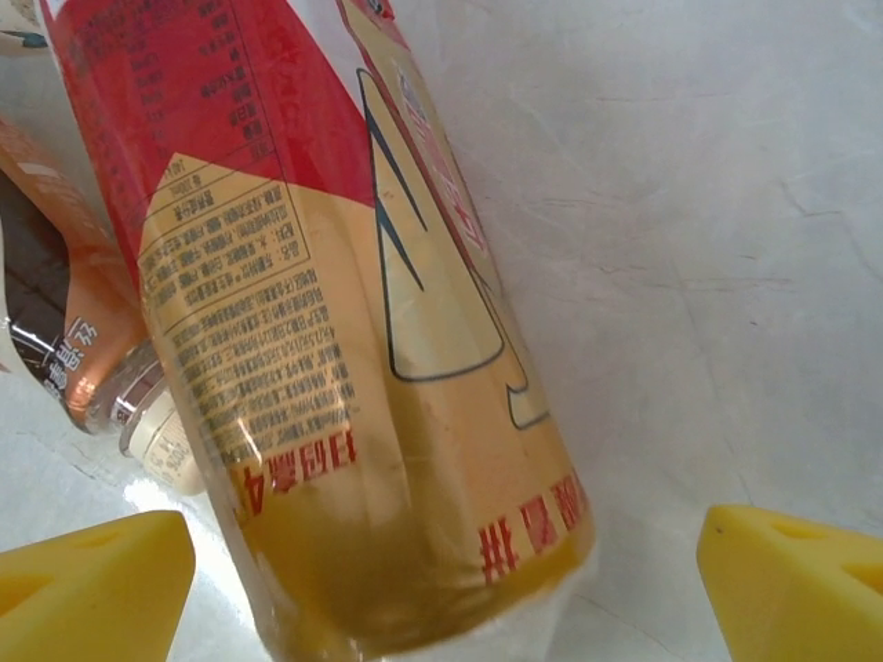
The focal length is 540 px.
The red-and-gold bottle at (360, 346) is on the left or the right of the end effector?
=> Left
